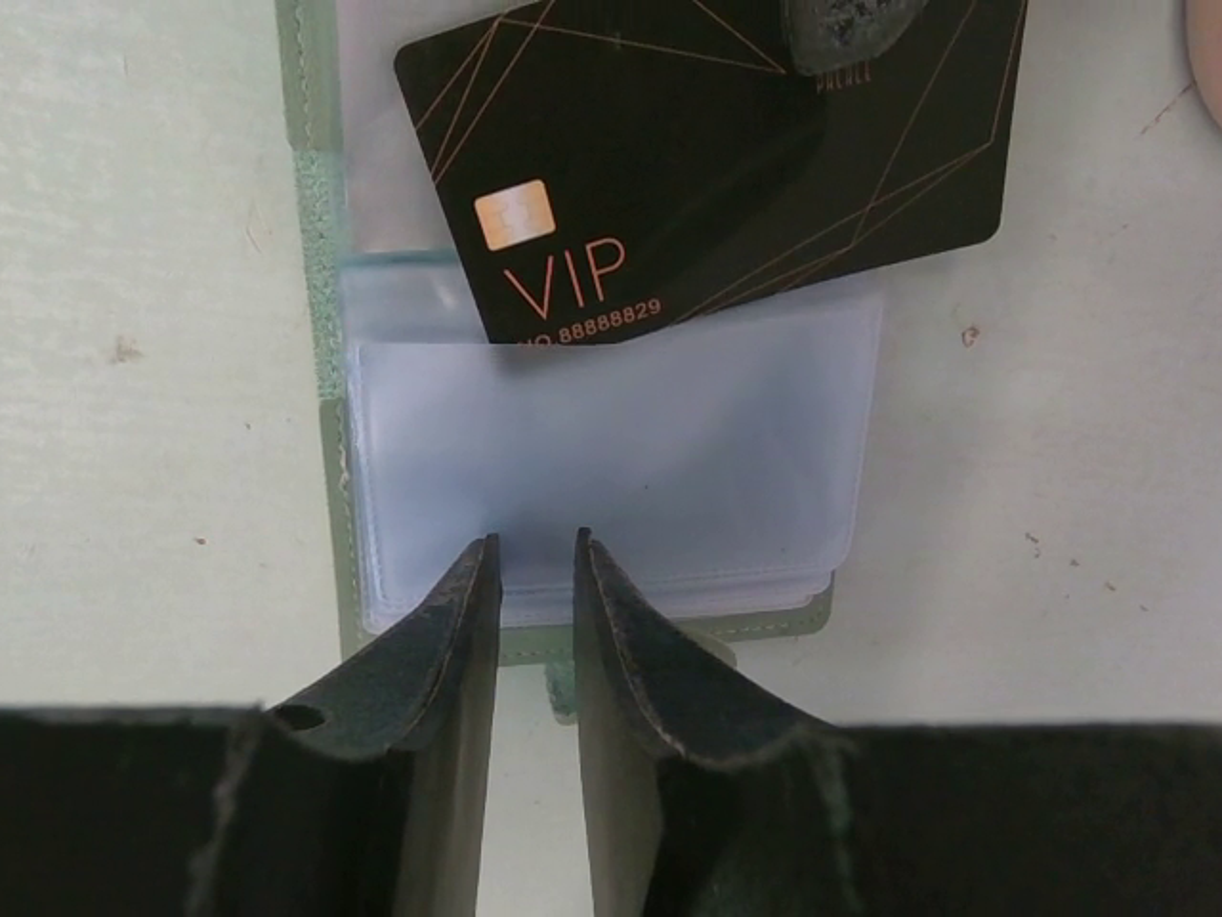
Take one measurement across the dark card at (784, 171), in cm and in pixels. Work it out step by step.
Physical span ≈ 8.7 cm
Opposite edges: (432, 171), (1003, 171)
Apparent span = 1003 - 432 = 571 px
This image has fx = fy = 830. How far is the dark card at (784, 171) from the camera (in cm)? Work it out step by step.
Distance from the camera = focal length * physical span / apparent span = 830 * 8.7 / 571 = 12.6 cm
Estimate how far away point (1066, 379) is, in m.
0.18
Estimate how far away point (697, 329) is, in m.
0.14
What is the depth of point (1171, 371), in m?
0.18
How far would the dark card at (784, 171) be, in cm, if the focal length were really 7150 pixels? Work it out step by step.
Distance from the camera = focal length * physical span / apparent span = 7150 * 8.7 / 571 = 108.9 cm
